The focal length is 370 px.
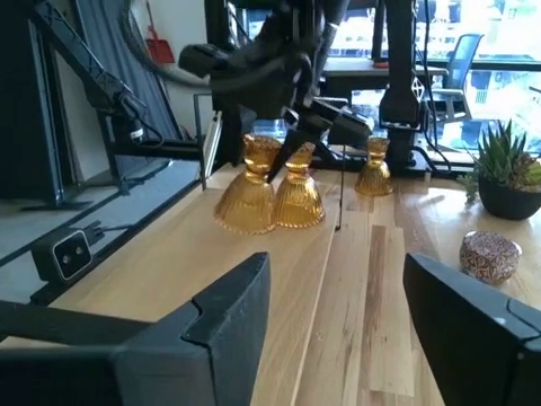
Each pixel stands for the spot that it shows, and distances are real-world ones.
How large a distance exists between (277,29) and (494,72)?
11.525 feet

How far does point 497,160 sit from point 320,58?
35.8cm

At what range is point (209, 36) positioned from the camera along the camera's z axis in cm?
70.1

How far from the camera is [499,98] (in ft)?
10.027

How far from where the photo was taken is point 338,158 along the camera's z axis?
29.29 inches

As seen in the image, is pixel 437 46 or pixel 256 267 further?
pixel 437 46

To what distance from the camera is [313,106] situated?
1.090ft

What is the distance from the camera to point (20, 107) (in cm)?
262.9

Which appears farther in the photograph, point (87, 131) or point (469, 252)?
point (87, 131)

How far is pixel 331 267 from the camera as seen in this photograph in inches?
17.04

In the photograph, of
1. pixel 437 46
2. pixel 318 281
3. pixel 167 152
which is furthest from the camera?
pixel 437 46

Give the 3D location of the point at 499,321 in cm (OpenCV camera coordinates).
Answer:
(4.1, 2.1, 6.0)

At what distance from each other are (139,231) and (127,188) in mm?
2758

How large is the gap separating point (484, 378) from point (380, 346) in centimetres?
27.9

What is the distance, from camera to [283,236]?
414 mm

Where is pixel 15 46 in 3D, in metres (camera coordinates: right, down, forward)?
(-1.623, -0.999, 2.495)

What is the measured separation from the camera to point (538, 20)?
2.793m

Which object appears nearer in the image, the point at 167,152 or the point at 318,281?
the point at 318,281

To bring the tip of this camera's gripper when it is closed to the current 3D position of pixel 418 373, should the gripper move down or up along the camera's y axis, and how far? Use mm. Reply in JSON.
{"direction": "down", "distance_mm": 123}

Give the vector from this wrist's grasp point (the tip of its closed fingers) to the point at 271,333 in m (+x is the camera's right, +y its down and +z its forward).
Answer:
(-0.021, 0.081, 0.173)

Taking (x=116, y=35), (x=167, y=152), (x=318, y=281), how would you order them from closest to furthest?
1. (x=318, y=281)
2. (x=167, y=152)
3. (x=116, y=35)

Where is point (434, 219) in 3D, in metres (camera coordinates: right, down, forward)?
(0.251, 0.025, 0.534)

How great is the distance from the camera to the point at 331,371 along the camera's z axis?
297mm

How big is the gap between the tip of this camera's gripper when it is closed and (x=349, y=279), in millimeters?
318

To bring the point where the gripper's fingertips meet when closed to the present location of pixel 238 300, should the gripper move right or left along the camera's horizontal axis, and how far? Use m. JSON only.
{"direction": "left", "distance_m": 0.028}

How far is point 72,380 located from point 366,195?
2.017ft
